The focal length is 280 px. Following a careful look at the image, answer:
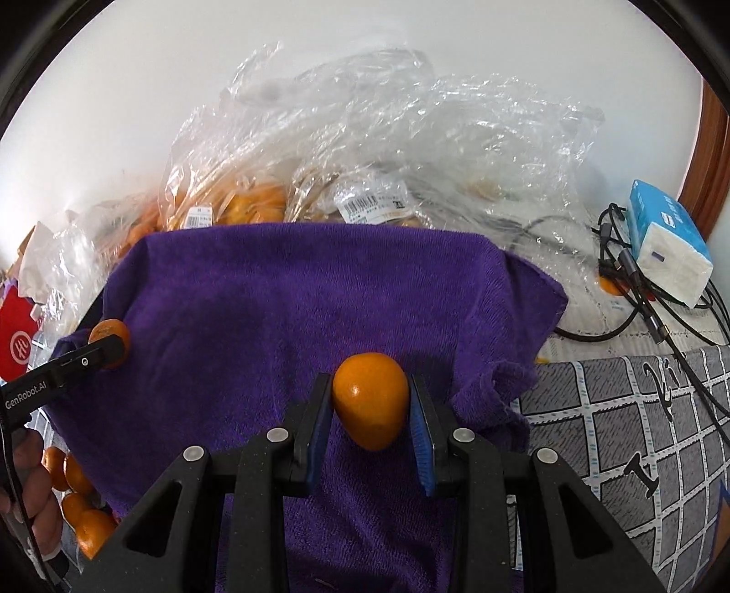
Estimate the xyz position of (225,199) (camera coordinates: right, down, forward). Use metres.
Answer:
(-0.140, -0.106, 0.229)

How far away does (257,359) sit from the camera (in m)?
0.15

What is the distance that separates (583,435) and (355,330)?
14.2cm

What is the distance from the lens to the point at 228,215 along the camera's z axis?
0.22 m

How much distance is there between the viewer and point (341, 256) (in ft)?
0.59

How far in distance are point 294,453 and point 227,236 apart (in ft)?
0.60

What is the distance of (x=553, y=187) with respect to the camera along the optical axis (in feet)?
0.63

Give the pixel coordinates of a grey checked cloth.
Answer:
(630, 420)

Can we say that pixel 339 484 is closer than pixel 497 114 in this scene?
Yes

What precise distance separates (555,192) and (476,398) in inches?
8.28

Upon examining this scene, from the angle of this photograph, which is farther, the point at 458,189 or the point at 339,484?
the point at 458,189

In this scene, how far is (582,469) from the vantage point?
0.09 m

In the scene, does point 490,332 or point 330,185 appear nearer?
point 490,332

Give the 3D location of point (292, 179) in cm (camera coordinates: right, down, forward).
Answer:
(-7.5, -12.5, 24.1)

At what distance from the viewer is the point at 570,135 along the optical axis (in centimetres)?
14.2

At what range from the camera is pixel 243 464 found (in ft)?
0.20

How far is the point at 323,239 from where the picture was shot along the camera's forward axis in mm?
179

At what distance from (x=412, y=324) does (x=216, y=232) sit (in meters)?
0.17
